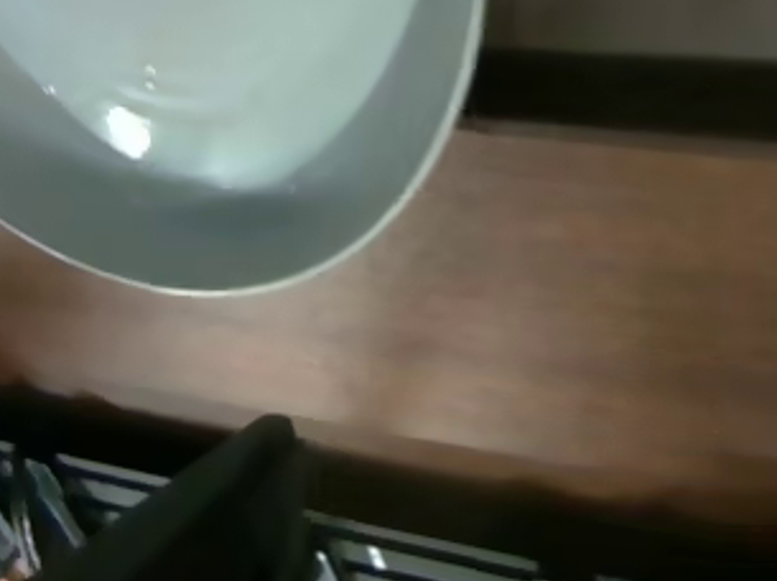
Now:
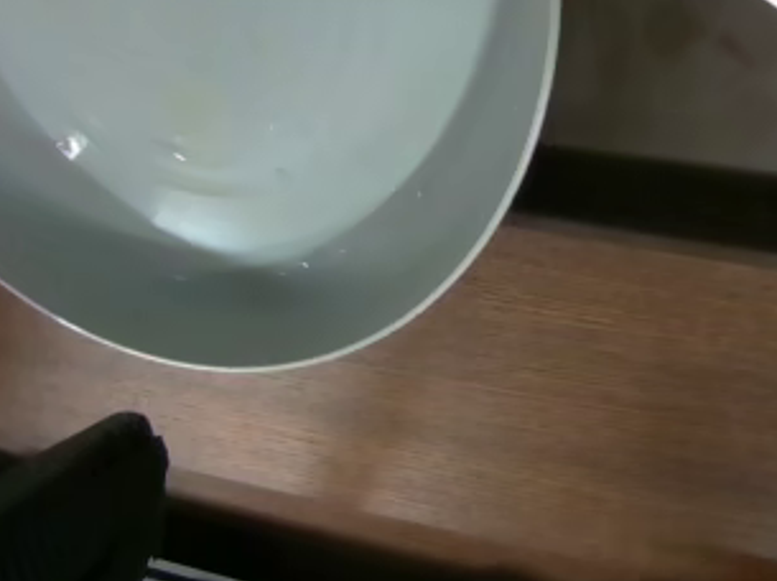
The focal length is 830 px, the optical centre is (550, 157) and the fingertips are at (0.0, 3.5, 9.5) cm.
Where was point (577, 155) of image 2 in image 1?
[543, 57]
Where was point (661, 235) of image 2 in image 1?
[627, 131]
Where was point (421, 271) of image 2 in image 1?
[385, 185]
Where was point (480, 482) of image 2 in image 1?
[491, 398]
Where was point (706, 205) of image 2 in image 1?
[674, 96]
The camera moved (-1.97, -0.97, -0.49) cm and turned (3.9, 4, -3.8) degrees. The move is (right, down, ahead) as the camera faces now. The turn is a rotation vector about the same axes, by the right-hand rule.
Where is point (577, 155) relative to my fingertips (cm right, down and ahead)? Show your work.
Match in image 1: (543, 57)
Lens distortion: small
Without the rotation = (543, 57) rotated by (-3.9, -4, 3.8) degrees = (490, 112)
Shift in x = 490 − 577 = -87 px
Pixels from centre = 490 − 550 = -60 px
Depth = (focal length × move right − pixels from centre × move ahead) / shift = (830 × (-1.97) − (-60) × (-0.49)) / (-87) = (-1635.1 − 29.4) / (-87) = -1664.5 / (-87) = 19.1 cm
Right of the camera = (x − centre x) × depth / focal length = (577 − 550) × 19.1 / 830 = 0.6 cm
Down from the camera = (y − centre y) × depth / focal length = (155 − 157) × 19.1 / 830 = 0.0 cm
Offset = (right, down, depth) − fingertips = (0.6, 0.0, 19.1) − (0.0, 3.5, 9.5) = (0.6, -3.5, 9.6) cm
Is that point where the fingertips would close? no
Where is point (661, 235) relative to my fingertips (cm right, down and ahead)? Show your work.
Match in image 1: (627, 131)
Lens distortion: small
Without the rotation = (627, 131) rotated by (-3.9, -4, 3.8) degrees = (569, 191)
Shift in x = 569 − 661 = -92 px
Pixels from centre = 569 − 550 = 19 px
Depth = (focal length × move right − pixels from centre × move ahead) / shift = (830 × (-1.97) − 19 × (-0.49)) / (-92) = (-1635.1 − (-9.31)) / (-92) = -1625.79 / (-92) = 17.7 cm
Right of the camera = (x − centre x) × depth / focal length = (661 − 550) × 17.7 / 830 = 2.4 cm
Down from the camera = (y − centre y) × depth / focal length = (235 − 157) × 17.7 / 830 = 1.7 cm
Offset = (right, down, depth) − fingertips = (2.4, 1.7, 17.7) − (0.0, 3.5, 9.5) = (2.4, -1.8, 8.2) cm
Is that point where the fingertips would close? no
